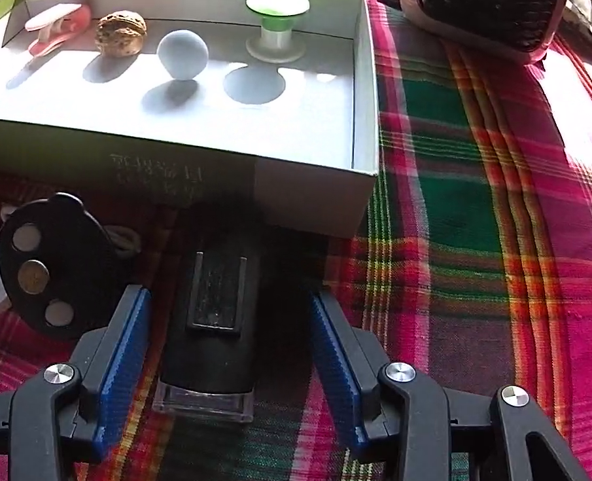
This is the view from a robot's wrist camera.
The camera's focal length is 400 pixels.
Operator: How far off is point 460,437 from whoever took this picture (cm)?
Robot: 7.4 cm
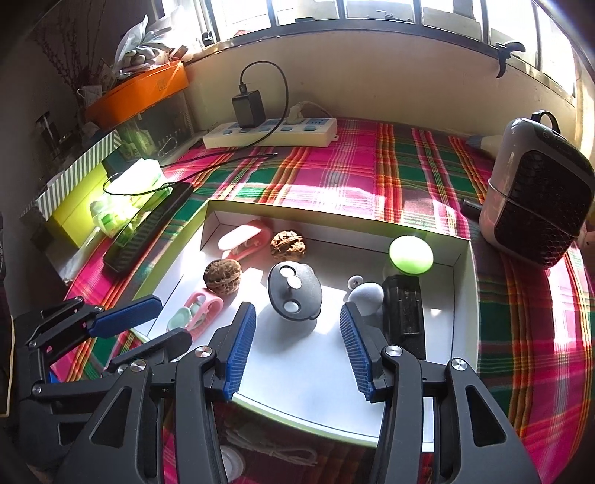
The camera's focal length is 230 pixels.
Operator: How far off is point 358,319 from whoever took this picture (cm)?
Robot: 10.0 cm
